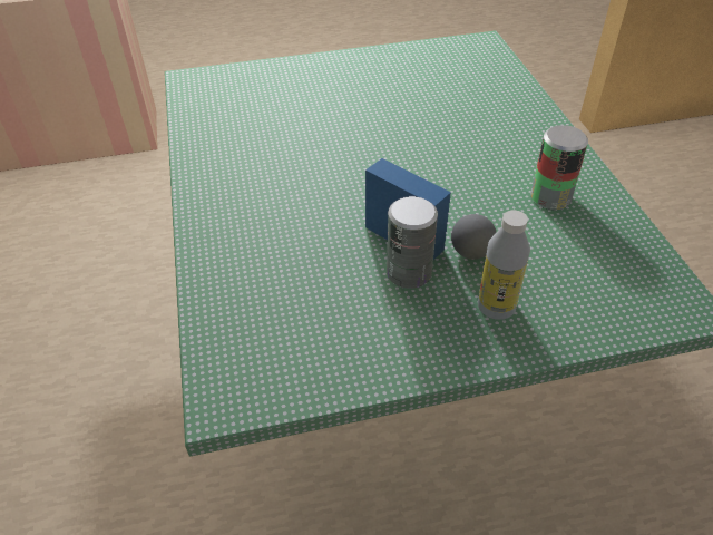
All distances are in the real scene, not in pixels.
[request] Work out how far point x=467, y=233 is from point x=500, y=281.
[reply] about 116mm
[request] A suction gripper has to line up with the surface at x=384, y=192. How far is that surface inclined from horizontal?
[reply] about 90 deg
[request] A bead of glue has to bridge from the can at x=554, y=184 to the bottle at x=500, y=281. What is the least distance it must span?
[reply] about 201mm
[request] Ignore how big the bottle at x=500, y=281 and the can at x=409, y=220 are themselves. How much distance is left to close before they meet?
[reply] about 75mm
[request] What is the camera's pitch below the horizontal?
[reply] about 46 deg
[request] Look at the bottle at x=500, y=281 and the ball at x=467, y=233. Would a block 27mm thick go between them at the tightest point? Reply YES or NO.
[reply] YES
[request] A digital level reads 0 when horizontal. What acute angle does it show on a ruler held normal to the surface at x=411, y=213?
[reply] about 90 deg
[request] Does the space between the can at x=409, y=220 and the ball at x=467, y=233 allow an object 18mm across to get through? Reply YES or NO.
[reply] YES
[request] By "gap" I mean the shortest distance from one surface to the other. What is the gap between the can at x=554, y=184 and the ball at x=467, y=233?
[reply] about 126mm
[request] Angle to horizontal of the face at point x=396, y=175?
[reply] about 0 deg
